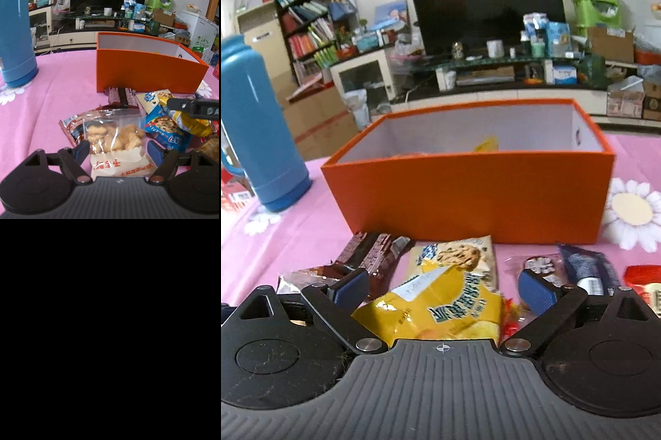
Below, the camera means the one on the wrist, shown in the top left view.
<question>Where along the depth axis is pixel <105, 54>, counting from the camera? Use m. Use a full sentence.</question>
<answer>The z-distance from the camera to pixel <105, 54> is 0.223 m.</answer>
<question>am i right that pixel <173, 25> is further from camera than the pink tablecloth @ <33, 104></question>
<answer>Yes.</answer>
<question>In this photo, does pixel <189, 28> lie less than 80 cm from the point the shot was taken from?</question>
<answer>No.</answer>
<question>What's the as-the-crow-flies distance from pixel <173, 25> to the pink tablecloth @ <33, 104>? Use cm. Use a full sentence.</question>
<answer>Taking depth into account, pixel <173, 25> and the pink tablecloth @ <33, 104> are 198.0 cm apart.</answer>
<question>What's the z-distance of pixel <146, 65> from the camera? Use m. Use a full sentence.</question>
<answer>From the lens, pixel <146, 65> is about 0.243 m away.</answer>
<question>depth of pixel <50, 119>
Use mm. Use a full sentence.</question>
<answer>Pixel <50, 119> is at a depth of 230 mm.</answer>
